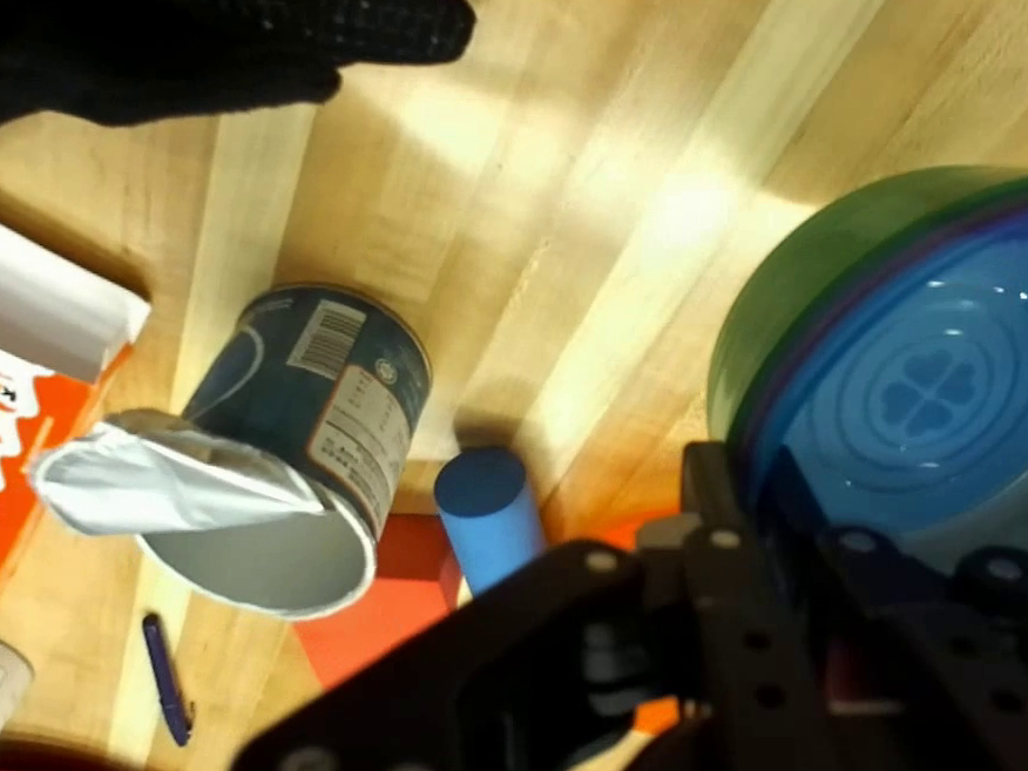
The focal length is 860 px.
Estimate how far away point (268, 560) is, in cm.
29.1
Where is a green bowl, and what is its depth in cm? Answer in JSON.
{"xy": [834, 249], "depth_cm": 15.9}
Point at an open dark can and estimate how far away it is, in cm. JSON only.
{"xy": [331, 398], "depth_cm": 27.4}
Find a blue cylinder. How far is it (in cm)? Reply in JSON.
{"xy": [489, 513], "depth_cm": 33.0}
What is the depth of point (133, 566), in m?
0.441
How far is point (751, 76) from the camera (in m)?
0.247
